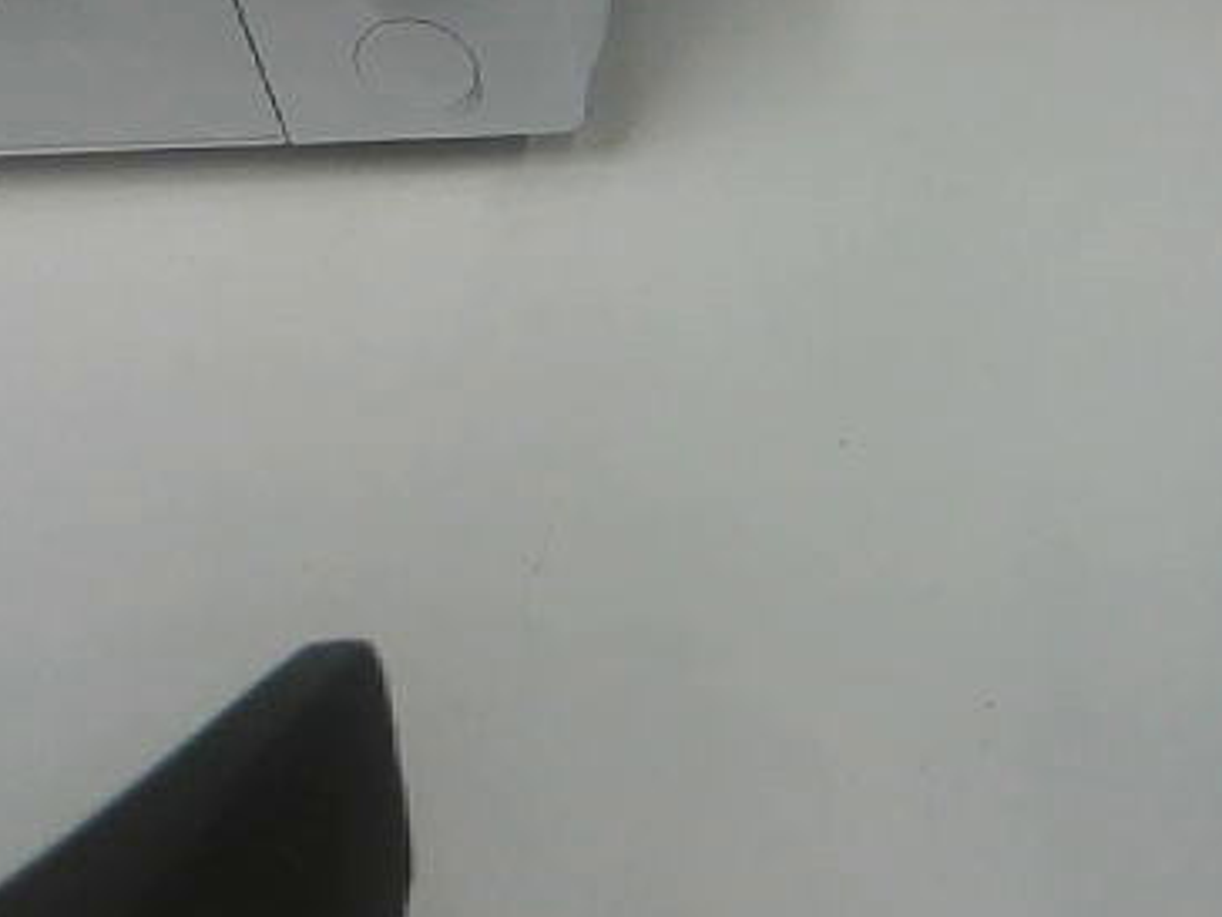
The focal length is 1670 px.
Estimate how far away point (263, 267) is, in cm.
50.3
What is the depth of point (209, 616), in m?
0.421
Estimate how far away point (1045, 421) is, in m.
0.450
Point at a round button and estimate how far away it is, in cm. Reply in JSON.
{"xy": [417, 62], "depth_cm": 49.9}
